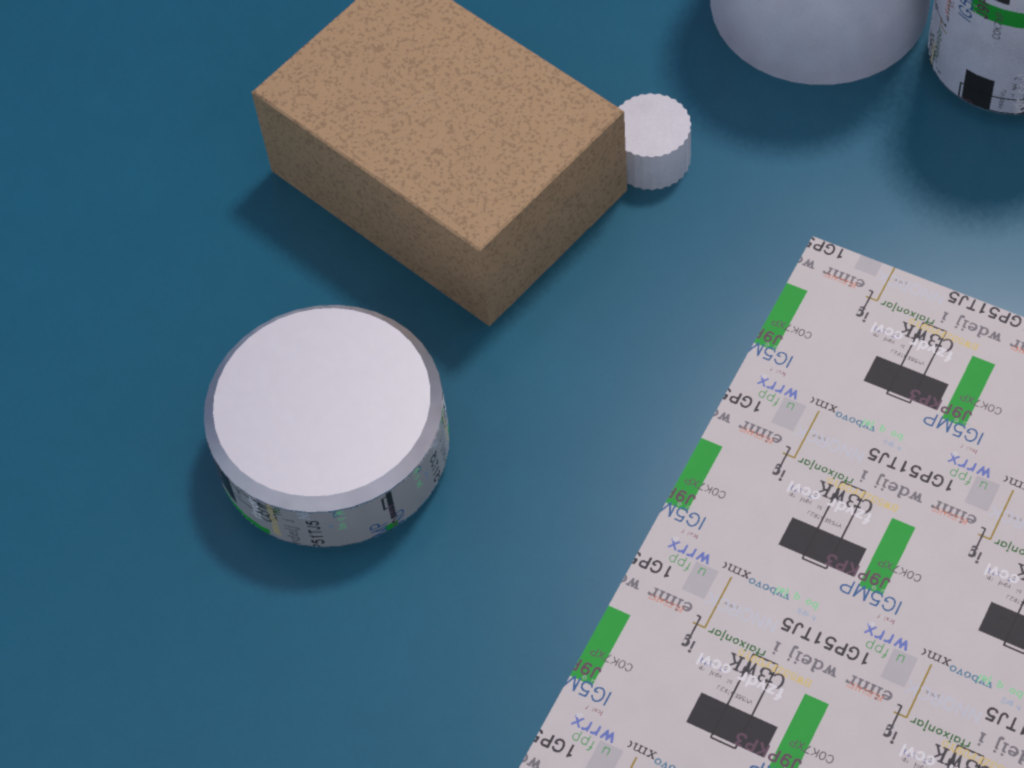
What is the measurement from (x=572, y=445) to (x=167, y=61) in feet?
0.813

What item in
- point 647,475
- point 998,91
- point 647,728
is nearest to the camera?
point 647,728

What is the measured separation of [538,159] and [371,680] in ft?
0.651

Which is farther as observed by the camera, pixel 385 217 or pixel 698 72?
pixel 698 72

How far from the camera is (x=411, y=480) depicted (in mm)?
788

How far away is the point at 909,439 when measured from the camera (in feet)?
2.670

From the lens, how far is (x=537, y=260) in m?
0.850

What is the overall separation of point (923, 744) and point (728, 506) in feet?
0.360

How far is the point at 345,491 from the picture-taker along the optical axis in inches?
30.61

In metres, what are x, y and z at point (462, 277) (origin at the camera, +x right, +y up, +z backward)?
(-0.018, 0.039, -0.834)

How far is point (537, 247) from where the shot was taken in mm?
843

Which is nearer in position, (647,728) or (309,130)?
(647,728)

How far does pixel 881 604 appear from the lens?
2.563 feet

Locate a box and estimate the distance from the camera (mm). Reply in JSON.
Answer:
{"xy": [444, 145], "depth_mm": 831}

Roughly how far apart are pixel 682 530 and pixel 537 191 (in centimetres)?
13.3

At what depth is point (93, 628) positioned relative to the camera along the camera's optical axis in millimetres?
796

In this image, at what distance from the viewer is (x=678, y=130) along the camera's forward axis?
2.840ft

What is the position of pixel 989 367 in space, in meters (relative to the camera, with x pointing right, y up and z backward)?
(0.174, 0.006, -0.827)
